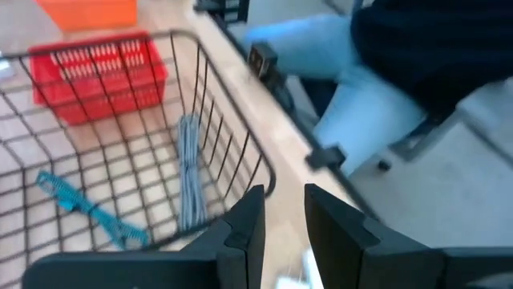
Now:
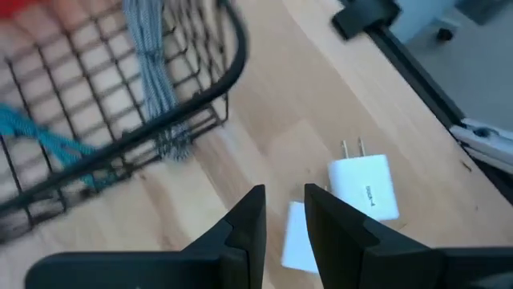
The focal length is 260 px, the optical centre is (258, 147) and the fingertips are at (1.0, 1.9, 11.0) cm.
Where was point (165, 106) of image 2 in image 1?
[195, 200]
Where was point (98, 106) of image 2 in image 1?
[140, 194]
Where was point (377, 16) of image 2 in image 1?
[333, 160]
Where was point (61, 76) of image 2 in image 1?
[115, 169]
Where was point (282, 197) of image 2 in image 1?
[272, 273]
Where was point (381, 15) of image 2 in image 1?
[335, 160]
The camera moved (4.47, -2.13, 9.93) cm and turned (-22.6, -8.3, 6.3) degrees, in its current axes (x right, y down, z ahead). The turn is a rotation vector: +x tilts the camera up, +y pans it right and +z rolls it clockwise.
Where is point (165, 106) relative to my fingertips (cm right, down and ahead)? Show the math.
In image 1: (195, 200)
Lens distortion: small
Corrected for the turn = (195, 200) rotated by (22.6, 8.3, -6.3) degrees = (235, 100)
Shift in x = 235 - 165 = 70 px
Pixels from centre = 235 - 258 = -23 px
Depth = (focal length · move right - pixels from centre · move ahead) / shift = (260 · 4.47 - (-23) · 9.93) / 70 = (1162.2 - (-228.39)) / 70 = 1390.59 / 70 = 19.9 cm
Right of the camera = (x - centre x) · depth / focal length = (165 - 258) · 19.9 / 260 = -7.1 cm
Down from the camera = (y - centre y) · depth / focal length = (106 - 147) · 19.9 / 260 = -3.1 cm
From the fingertips = (right, down, depth) - fingertips = (-7.1, -3.1, 19.9) - (1.0, 1.9, 11.0) = (-8.1, -5.0, 8.9) cm
If I closed now, would that point be between the fingertips? no
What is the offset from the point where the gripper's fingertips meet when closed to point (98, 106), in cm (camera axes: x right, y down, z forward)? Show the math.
In image 1: (140, 194)
Lens distortion: small
Corrected for the turn = (140, 194) rotated by (22.6, 8.3, -6.3) degrees = (183, 100)
Shift in x = 183 - 98 = 85 px
Pixels from centre = 183 - 258 = -75 px
Depth = (focal length · move right - pixels from centre · move ahead) / shift = (260 · 4.47 - (-75) · 9.93) / 85 = (1162.2 - (-744.75)) / 85 = 1906.95 / 85 = 22.4 cm
Right of the camera = (x - centre x) · depth / focal length = (98 - 258) · 22.4 / 260 = -13.8 cm
Down from the camera = (y - centre y) · depth / focal length = (106 - 147) · 22.4 / 260 = -3.5 cm
From the fingertips = (right, down, depth) - fingertips = (-13.8, -3.5, 22.4) - (1.0, 1.9, 11.0) = (-14.8, -5.4, 11.4) cm
If I closed now, would that point be between the fingertips? no
